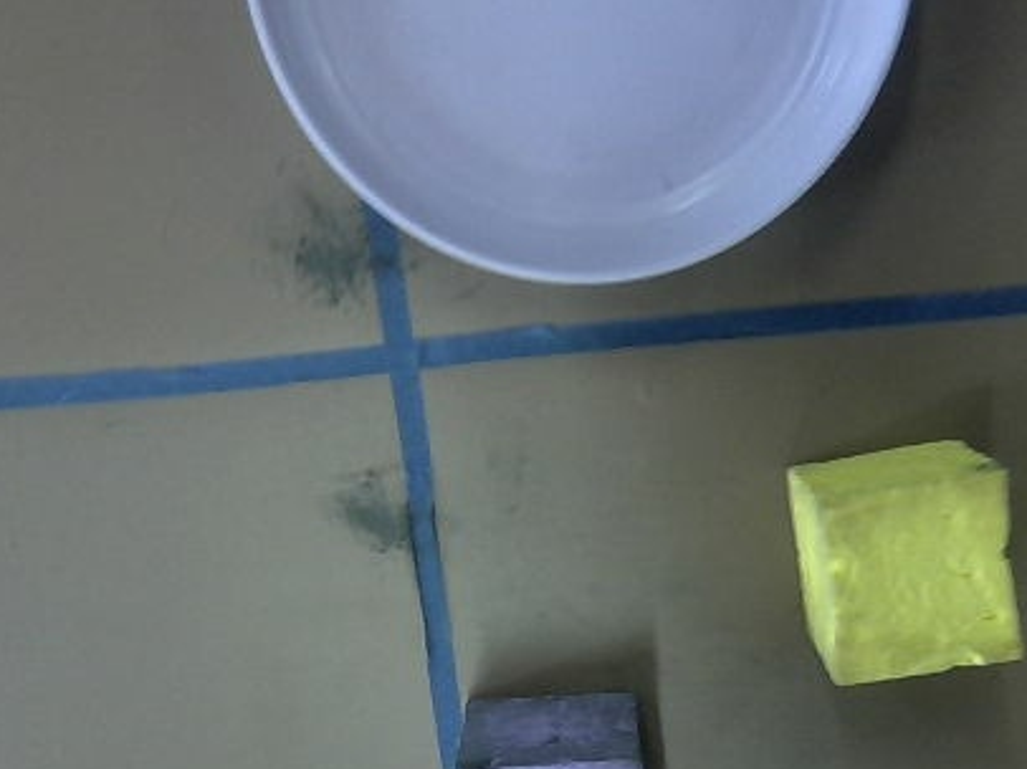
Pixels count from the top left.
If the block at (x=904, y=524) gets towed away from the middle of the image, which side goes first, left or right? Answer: right
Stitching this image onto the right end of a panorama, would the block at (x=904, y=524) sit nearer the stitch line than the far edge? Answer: no
